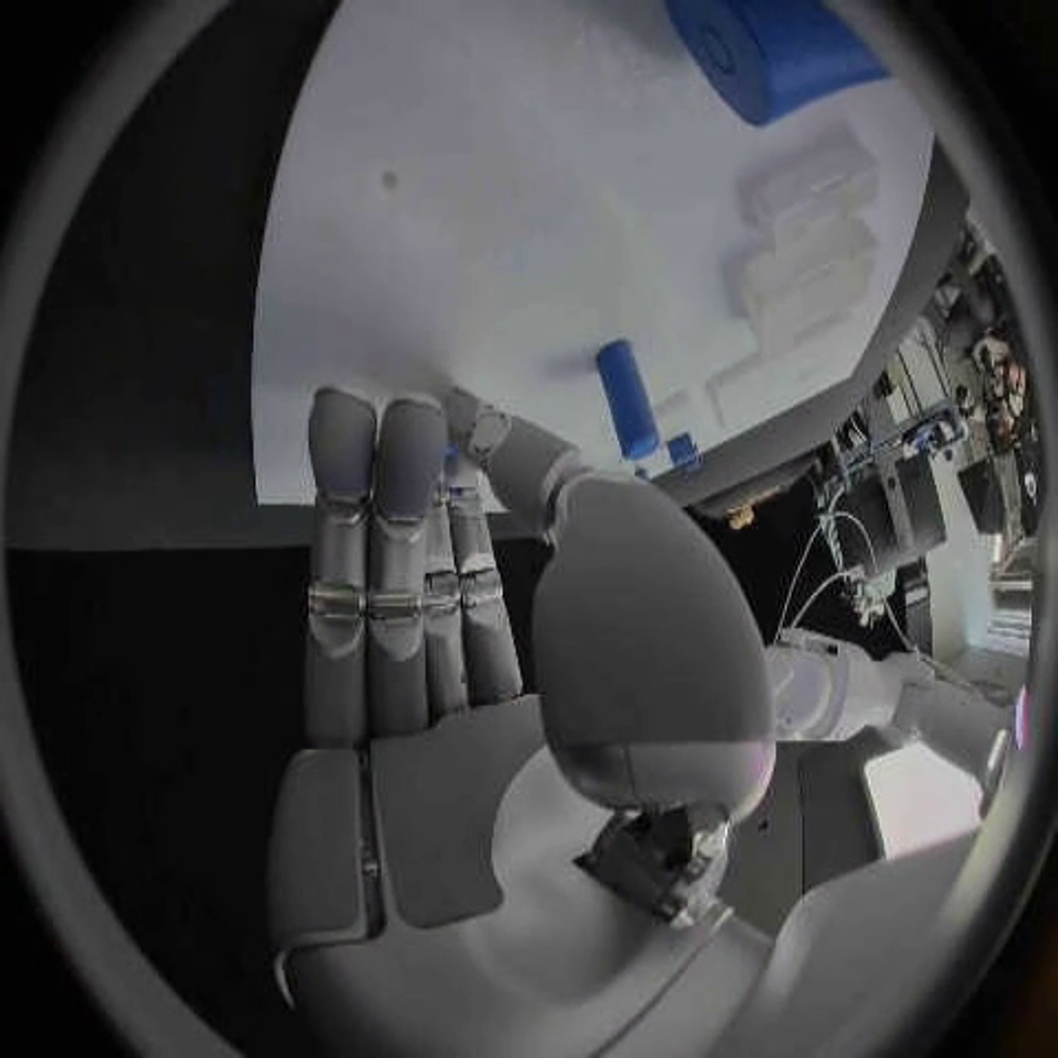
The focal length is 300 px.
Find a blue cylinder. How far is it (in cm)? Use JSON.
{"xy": [627, 395], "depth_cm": 10.8}
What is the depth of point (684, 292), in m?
0.103
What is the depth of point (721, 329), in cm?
12.6
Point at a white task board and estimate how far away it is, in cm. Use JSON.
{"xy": [483, 197], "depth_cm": 5.7}
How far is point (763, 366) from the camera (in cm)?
15.6
